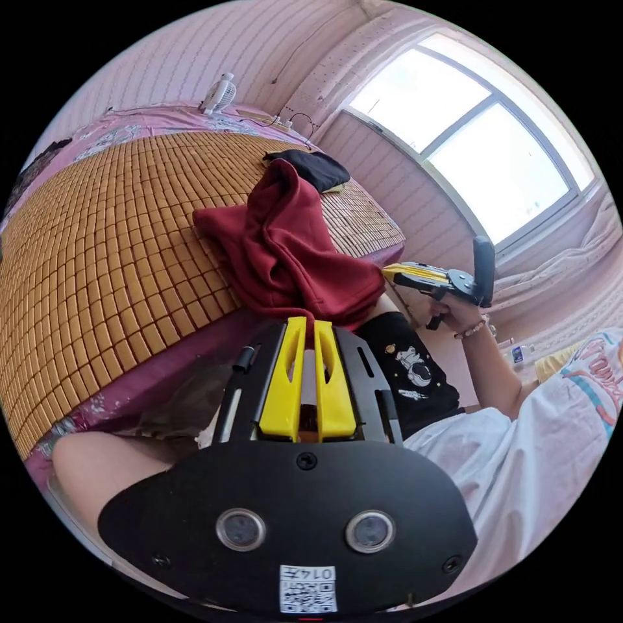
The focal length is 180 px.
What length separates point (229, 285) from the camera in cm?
35.8

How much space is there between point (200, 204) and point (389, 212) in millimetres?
1989

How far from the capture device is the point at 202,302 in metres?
0.32

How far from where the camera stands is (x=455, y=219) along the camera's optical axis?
1359 mm

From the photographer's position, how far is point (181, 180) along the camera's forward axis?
0.40 m

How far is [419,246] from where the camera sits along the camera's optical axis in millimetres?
1749

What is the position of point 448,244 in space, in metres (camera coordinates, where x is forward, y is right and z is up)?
(1.542, 1.442, 0.773)

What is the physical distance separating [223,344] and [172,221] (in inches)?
13.25

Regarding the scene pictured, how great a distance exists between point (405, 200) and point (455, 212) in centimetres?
55.3

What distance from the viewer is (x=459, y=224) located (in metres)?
1.36

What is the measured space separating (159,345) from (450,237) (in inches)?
90.18

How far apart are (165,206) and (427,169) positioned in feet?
7.22

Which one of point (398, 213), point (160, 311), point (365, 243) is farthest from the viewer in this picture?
point (398, 213)

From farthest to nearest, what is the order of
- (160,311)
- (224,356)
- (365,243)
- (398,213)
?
(398,213) > (365,243) > (224,356) > (160,311)

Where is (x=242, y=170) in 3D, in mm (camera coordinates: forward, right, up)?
(563, -285, 595)

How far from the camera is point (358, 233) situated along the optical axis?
776 millimetres

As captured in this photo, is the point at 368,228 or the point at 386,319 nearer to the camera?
the point at 386,319

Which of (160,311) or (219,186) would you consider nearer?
(160,311)

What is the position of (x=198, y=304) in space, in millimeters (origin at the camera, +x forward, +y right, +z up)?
(310, -218, 26)

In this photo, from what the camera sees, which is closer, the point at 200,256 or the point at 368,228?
the point at 200,256

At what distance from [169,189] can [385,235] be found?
1057 mm

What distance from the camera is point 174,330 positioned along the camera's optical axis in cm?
27.0

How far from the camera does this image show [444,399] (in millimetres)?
290
